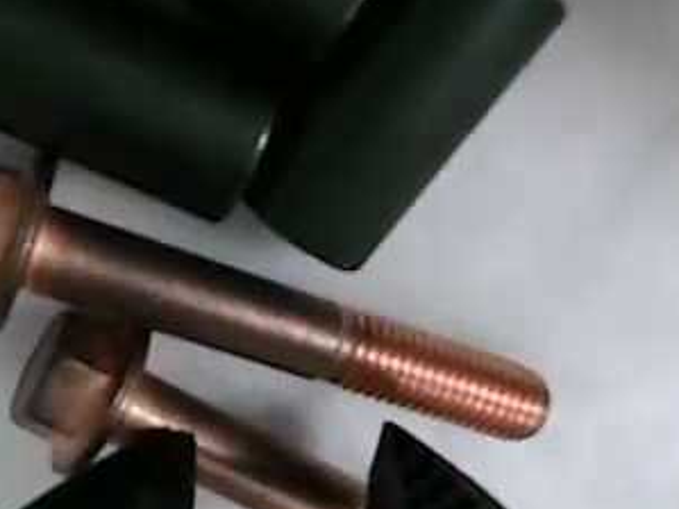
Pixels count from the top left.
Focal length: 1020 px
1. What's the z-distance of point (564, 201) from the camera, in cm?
About 13 cm
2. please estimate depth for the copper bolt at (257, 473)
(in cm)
About 13 cm
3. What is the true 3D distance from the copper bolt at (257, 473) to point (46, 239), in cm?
About 4 cm
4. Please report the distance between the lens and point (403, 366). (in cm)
About 12 cm
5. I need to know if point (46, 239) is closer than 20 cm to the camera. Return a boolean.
True
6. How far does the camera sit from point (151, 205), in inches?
About 5 in
